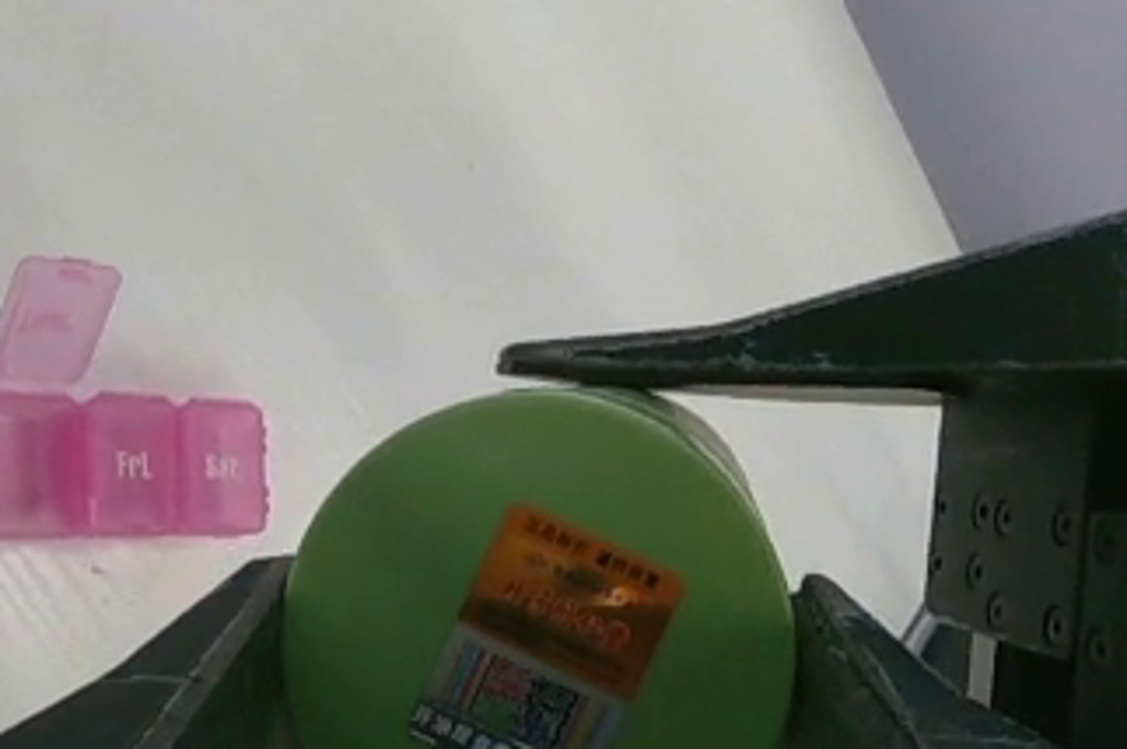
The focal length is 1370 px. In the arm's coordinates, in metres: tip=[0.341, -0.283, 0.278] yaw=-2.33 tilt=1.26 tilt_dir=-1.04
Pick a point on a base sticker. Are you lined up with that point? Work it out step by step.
Base sticker: at (565, 614)
Going straight down, the gripper lands at: (533, 608)
Gap right in the image ~ -0.014 m (measured parallel to the ground, though from here the point appears right of the landing spot)
Gap up in the image ~ -0.005 m
Image right, in the arm's axes = (cos(yaw), sin(yaw)) = (cos(-2.33), sin(-2.33)) = (-0.688, -0.725)
Image up, in the arm's axes = (-sin(yaw), cos(yaw)) = (0.725, -0.688)
Move = gap right * image right + gap up * image up = -0.014 * (-0.688, -0.725) + (-0.005) * (0.725, -0.688) = (0.006, 0.014) m
Goal = tip + move = (0.341, -0.283) + (0.006, 0.014) = (0.347, -0.269) m
Length of the move = sqrt(0.006**2 + 0.014**2) = 0.015 m
Lined up (within 0.02 m)? 0.015 < 0.02, so yes
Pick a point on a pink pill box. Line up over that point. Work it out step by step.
Pink pill box: at (54, 467)
Going straight down, the gripper lands at: (533, 608)
Gap right in the image ~ 0.037 m (measured parallel to the ground, though from here the point appears left of the landing spot)
Gap up in the image ~ 0.070 m
Image right, in the arm's axes = (cos(yaw), sin(yaw)) = (cos(-2.33), sin(-2.33)) = (-0.688, -0.725)
Image up, in the arm's axes = (-sin(yaw), cos(yaw)) = (0.725, -0.688)
Move = gap right * image right + gap up * image up = 0.037 * (-0.688, -0.725) + 0.070 * (0.725, -0.688) = (0.025, -0.075) m
Goal = tip + move = (0.341, -0.283) + (0.025, -0.075) = (0.366, -0.358) m
Length of the move = sqrt(0.025**2 + (-0.075)**2) = 0.079 m
Lined up before moving (within 0.02 m)? 0.079 >= 0.02, so no
